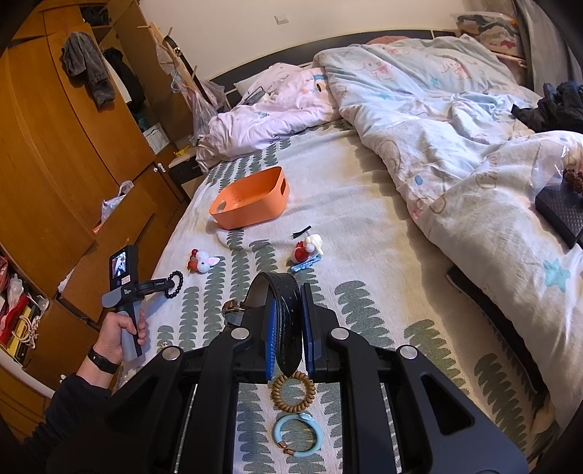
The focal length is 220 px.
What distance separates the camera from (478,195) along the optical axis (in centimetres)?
23.2

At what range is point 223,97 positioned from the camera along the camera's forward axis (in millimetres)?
1255

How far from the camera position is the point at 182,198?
68.25 inches

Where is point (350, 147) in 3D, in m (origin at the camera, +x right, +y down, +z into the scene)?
(0.197, -0.272, 0.657)

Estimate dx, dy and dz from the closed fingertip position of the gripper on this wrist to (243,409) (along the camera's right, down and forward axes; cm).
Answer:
(-6.2, 20.4, 10.8)

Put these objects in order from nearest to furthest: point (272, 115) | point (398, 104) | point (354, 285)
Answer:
point (354, 285) → point (398, 104) → point (272, 115)

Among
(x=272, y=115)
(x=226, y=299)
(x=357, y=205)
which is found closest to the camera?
(x=226, y=299)

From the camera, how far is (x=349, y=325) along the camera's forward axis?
0.275m

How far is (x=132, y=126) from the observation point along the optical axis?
118.3 cm

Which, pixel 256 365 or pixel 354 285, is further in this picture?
pixel 354 285

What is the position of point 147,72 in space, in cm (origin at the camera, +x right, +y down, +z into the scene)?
(-110.7, -127.1, 116.6)

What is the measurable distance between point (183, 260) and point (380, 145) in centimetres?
55.4

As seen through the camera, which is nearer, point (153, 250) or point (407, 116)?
point (407, 116)

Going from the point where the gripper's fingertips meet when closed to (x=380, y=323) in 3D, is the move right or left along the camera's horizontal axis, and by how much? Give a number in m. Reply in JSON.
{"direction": "right", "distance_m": 0.120}

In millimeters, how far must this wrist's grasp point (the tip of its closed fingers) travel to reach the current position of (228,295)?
312

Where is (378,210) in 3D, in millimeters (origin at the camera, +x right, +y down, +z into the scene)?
(171, -44, 404)

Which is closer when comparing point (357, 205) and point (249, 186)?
point (357, 205)

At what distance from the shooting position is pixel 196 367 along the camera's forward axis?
6.4cm

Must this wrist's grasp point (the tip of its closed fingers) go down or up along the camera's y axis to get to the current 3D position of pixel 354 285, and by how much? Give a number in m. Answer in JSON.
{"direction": "down", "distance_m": 0.038}

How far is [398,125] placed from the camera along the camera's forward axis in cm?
44.9

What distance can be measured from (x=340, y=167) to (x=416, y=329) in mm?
460

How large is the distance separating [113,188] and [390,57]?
1688 mm

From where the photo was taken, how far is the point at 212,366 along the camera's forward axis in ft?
0.198

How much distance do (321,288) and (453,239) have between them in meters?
0.206

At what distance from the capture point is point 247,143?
33.86 inches

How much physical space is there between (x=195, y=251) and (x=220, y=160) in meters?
0.631

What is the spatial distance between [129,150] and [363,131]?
1441 millimetres
